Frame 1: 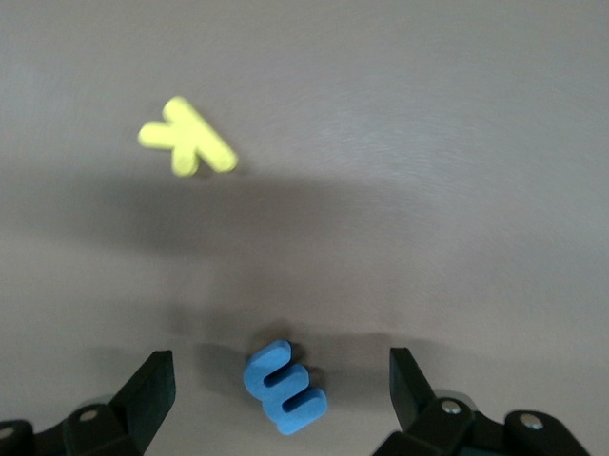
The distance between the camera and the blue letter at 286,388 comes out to 15.2 cm.
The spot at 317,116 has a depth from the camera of 14.3 cm.
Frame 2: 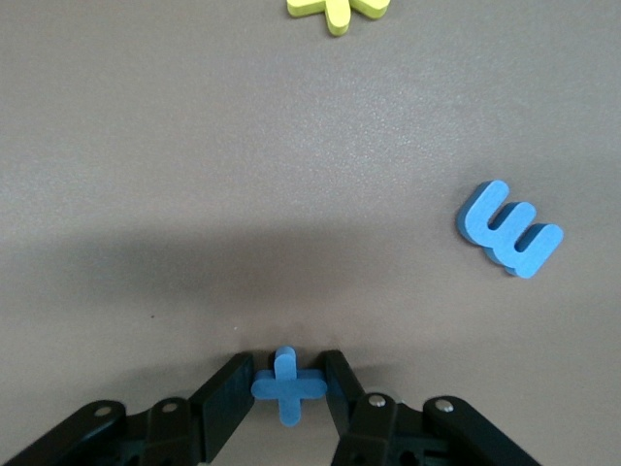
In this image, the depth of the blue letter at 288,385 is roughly 14.2 cm.
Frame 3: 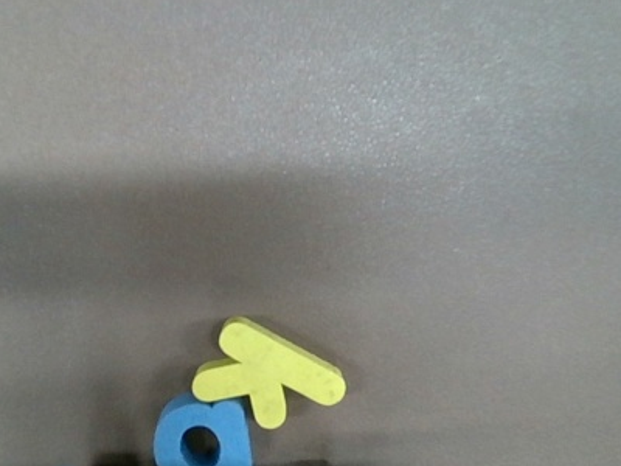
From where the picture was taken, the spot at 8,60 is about 13.4 cm away.
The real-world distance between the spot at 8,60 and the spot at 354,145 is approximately 8.1 cm.
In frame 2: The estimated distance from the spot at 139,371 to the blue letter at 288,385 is 6.1 cm.
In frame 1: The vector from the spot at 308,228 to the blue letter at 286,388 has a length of 6.7 cm.
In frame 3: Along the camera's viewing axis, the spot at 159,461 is 13.9 cm out.
